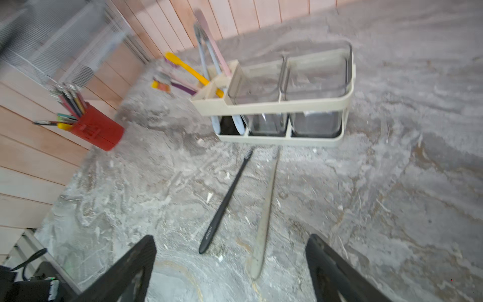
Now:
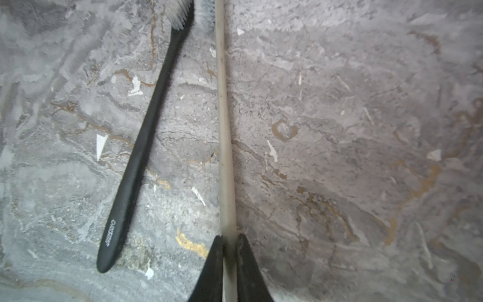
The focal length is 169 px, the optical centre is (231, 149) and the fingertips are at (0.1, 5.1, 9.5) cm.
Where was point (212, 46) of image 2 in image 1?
[257, 164]
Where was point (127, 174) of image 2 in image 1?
[220, 208]
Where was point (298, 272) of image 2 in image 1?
[290, 259]
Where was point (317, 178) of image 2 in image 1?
[296, 215]
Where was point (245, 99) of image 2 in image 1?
[268, 182]
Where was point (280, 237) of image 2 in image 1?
[281, 241]
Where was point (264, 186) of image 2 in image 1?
[275, 217]
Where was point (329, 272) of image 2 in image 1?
[303, 259]
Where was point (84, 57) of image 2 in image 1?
[210, 164]
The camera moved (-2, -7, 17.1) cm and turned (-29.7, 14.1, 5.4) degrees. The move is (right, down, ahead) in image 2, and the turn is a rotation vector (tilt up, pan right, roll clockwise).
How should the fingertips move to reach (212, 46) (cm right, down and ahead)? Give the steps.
Match in image 1: (257, 164)
Lens distortion: small, but non-square pixels can throw off triangulation
Depth by eye ≈ 10.9 cm
Right of the camera ≈ -1.2 cm
Down from the camera ≈ -6.2 cm
Offset = (right, down, depth) − fingertips = (-1.2, -6.2, 10.9) − (0.1, 5.1, 9.5) = (-1.3, -11.3, 1.4) cm
Would closing now pinch that exact spot? no
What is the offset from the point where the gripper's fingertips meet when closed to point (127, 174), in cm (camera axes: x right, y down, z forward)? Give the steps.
Match in image 1: (220, 208)
Lens distortion: small, but non-square pixels can throw off triangulation
Depth by eye ≈ 11.6 cm
Right of the camera = (x − centre x) × depth ÷ focal length = (127 − 231) × 11.6 ÷ 169 = -7.1 cm
Down from the camera = (y − centre y) × depth ÷ focal length = (174 − 149) × 11.6 ÷ 169 = 1.7 cm
Offset = (right, down, depth) − fingertips = (-7.1, 1.7, 11.6) − (0.1, 5.1, 9.5) = (-7.2, -3.4, 2.1) cm
Would closing now pinch that exact spot? no
